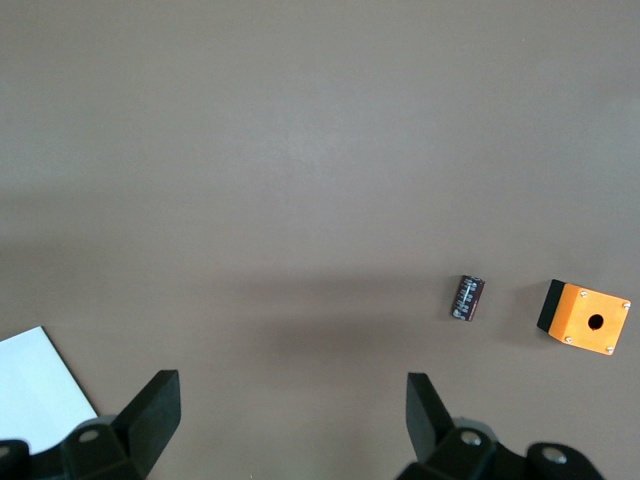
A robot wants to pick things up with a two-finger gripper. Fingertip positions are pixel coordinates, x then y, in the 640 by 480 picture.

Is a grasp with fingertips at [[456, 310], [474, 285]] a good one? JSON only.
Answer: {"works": false, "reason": "too_narrow"}

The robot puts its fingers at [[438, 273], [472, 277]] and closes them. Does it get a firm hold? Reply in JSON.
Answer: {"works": false, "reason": "finger_hits_object"}

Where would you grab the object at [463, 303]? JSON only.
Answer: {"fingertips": [[450, 293], [480, 301]]}

